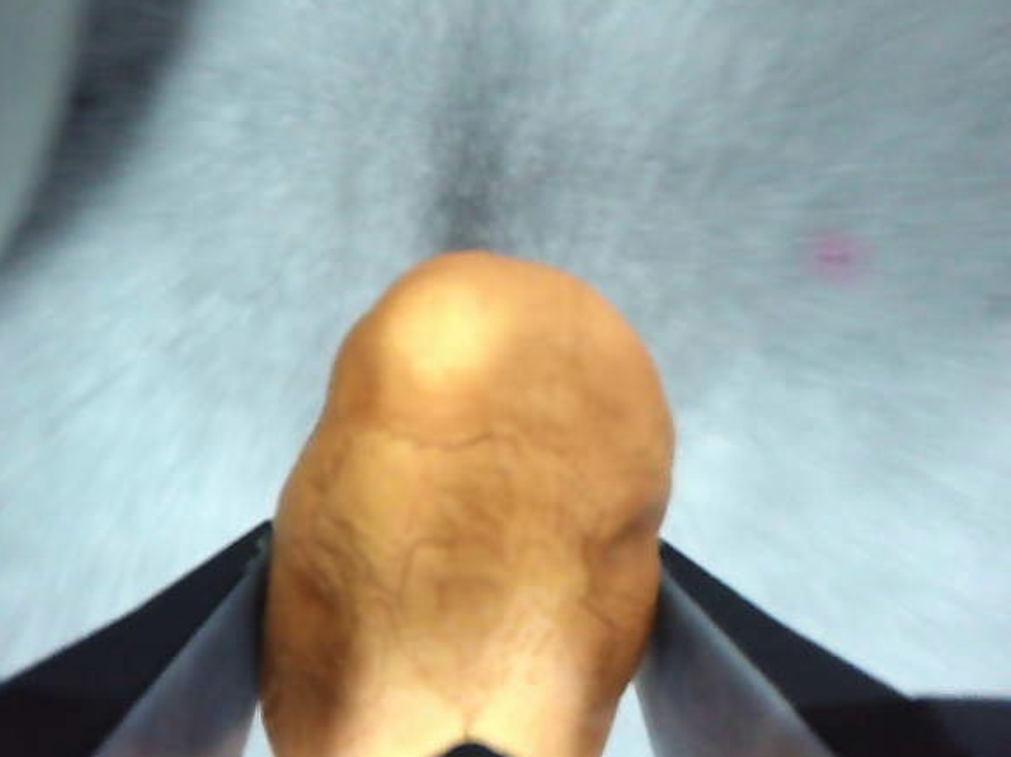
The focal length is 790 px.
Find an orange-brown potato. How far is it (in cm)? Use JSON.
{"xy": [465, 587], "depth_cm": 8.6}
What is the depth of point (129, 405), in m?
0.184
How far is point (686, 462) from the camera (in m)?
0.180
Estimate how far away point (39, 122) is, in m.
0.138
